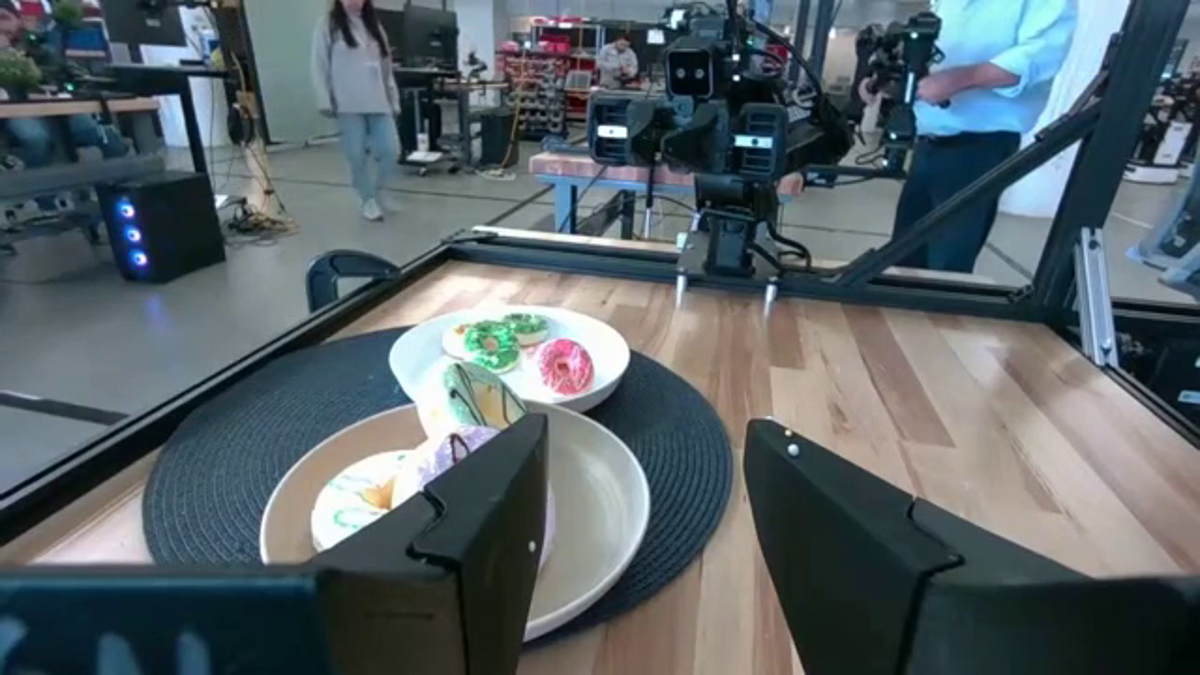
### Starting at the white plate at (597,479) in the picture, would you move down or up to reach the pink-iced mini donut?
up

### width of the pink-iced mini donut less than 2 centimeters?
no

